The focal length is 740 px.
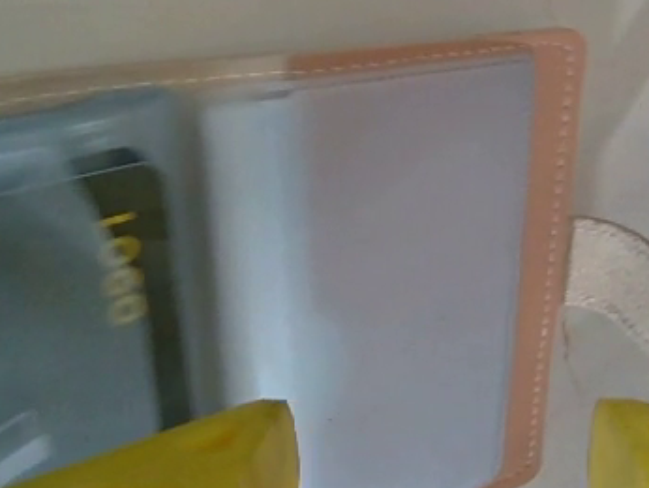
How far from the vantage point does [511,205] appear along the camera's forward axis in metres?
0.141

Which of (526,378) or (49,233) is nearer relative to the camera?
(49,233)

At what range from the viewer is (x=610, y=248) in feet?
0.498

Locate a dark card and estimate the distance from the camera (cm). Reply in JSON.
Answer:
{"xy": [120, 276], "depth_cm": 9.6}

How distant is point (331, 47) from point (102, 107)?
41mm

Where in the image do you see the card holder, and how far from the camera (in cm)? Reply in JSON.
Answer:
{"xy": [392, 258], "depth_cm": 12.8}

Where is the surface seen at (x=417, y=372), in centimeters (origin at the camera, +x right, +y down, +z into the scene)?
(1.8, 2.4, 14.1)

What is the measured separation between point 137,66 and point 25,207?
0.025 meters

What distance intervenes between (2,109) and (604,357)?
0.166 m

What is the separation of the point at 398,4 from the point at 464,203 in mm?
38

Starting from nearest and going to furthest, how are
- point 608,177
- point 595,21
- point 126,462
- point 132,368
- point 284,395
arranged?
point 126,462, point 132,368, point 284,395, point 595,21, point 608,177

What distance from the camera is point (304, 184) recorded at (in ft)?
0.364

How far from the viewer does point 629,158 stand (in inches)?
6.80

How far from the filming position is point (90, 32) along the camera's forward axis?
96 mm

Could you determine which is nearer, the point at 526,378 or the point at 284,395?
the point at 284,395

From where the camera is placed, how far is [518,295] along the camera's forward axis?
150 mm

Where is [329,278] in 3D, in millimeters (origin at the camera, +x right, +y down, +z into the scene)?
(1, 5, 120)

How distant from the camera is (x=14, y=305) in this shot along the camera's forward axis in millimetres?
90

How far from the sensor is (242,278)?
0.366ft
